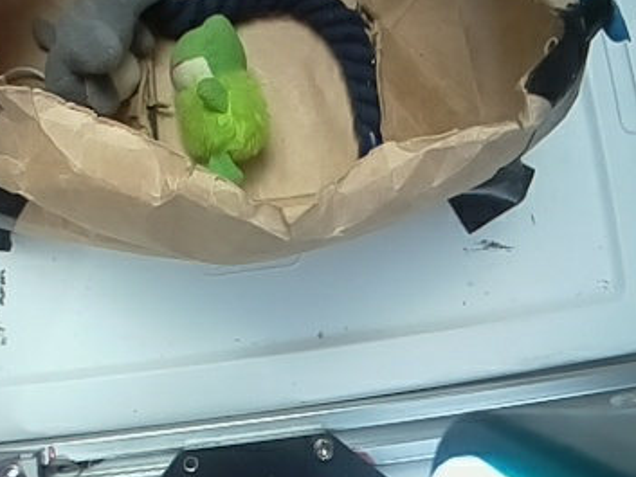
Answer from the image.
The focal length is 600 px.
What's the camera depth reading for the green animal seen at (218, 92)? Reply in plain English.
Roughly 248 mm from the viewpoint.
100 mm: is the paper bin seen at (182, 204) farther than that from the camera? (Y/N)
Y
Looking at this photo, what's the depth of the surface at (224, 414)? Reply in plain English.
276 mm.
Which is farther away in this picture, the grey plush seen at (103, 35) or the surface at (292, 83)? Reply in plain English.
The surface at (292, 83), by depth.
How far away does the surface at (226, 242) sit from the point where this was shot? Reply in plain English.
I'd say 170 mm.
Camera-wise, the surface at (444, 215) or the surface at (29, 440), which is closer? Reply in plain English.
That would be the surface at (29, 440).
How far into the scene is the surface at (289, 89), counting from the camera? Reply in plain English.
Roughly 295 mm from the viewpoint.
